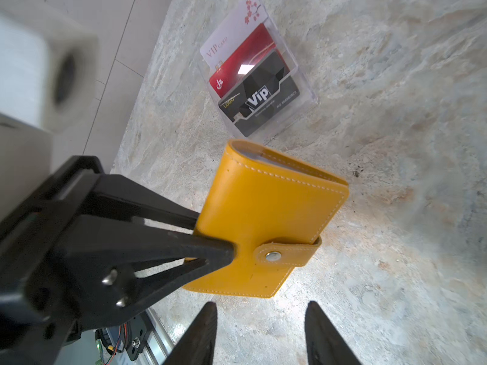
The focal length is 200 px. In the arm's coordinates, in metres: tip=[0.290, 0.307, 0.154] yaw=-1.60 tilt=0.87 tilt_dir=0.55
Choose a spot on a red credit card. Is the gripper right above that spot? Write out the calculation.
Red credit card: pixel (258, 44)
Spot straight below the gripper: (329, 277)
Gap right in the image ≈ -0.042 m
Gap up in the image ≈ 0.232 m
Image right, in the arm's axes = (cos(yaw), sin(yaw)) = (cos(-1.60), sin(-1.60)) = (-0.029, -1.000)
Image up, in the arm's axes = (-sin(yaw), cos(yaw)) = (1.000, -0.029)
Move = gap right × image right + gap up × image up = -0.042 × (-0.029, -1.000) + 0.232 × (1.000, -0.029) = (0.233, 0.035) m
New position = tip + move = (0.290, 0.307) + (0.233, 0.035) = (0.523, 0.342) m
Distance to move = √(0.233² + 0.035²) = 0.236 m
Lined up (within 0.02 m)? 0.236 ≥ 0.02, so no
